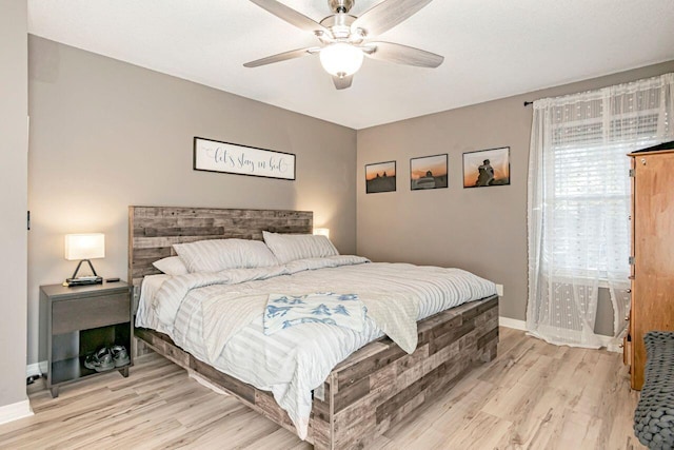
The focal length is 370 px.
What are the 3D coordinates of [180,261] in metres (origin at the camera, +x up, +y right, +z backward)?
(-0.31, -1.32, -3.15)

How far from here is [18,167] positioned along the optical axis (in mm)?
2209

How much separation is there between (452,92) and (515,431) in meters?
3.09

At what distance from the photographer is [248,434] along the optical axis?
6.73ft

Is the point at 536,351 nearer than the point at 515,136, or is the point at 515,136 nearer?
the point at 536,351

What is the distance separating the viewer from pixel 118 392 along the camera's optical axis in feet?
8.32

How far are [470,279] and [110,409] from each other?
8.68ft

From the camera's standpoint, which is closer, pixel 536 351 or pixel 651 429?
pixel 651 429

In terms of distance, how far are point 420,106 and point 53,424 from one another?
426 centimetres

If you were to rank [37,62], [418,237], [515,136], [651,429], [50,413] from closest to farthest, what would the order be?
[651,429], [50,413], [37,62], [515,136], [418,237]

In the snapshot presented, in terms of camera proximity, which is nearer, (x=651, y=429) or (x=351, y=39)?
(x=651, y=429)

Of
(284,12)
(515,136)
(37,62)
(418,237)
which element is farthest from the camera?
(418,237)

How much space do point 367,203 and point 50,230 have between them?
12.0ft

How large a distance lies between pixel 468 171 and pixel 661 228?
82.0 inches

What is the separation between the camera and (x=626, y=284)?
3.28 m

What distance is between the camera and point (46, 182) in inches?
109

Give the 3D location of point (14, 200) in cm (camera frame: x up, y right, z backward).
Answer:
(14, -190, -219)

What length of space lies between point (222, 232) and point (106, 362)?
1.47m

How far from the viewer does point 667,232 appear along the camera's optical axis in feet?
7.97

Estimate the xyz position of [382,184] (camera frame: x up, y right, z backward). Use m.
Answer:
(0.55, 0.63, -5.16)

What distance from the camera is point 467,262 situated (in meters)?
4.36

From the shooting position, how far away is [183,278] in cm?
262

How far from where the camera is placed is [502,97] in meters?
4.02
